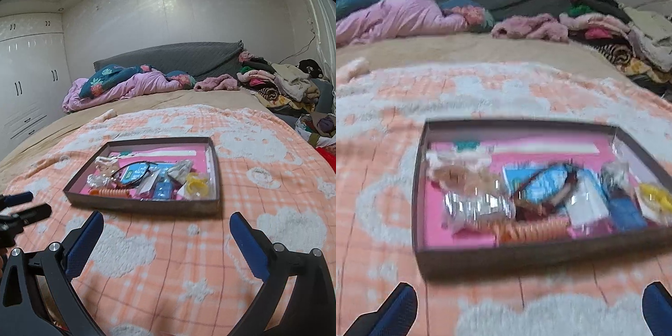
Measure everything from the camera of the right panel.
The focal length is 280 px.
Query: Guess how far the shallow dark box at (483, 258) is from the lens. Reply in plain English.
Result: Depth: 0.205 m.
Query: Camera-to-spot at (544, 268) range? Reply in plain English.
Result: Looks like 0.227 m.
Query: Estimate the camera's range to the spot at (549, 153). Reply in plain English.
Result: The spot at (549, 153) sits about 0.389 m away.
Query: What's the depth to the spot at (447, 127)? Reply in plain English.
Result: Roughly 0.380 m.
